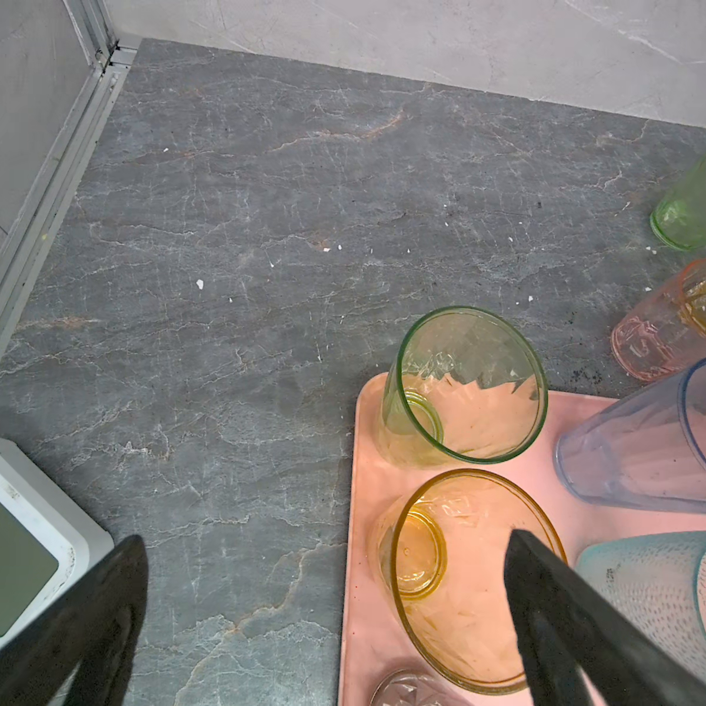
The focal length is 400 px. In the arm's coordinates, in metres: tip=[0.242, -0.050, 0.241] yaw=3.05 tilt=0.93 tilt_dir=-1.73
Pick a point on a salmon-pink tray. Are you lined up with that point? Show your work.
Salmon-pink tray: at (378, 650)
Where the gripper would land if lowered vertically: (301, 548)
Gap right in the image: about 0.055 m
Gap up in the image: about -0.061 m
Image right, in the arm's axes = (cos(yaw), sin(yaw)) = (cos(3.05), sin(3.05)) = (-0.996, 0.091)
Image up, in the arm's axes = (-sin(yaw), cos(yaw)) = (-0.091, -0.996)
Move = gap right * image right + gap up * image up = 0.055 * (-0.996, 0.091) + (-0.061) * (-0.091, -0.996) = (-0.049, 0.066) m
Goal = tip + move = (0.242, -0.050) + (-0.049, 0.066) = (0.193, 0.016) m
Length of the move = sqrt((-0.049)^2 + 0.066^2) = 0.082 m
Lined up (within 0.02 m)? 0.082 >= 0.02, so no
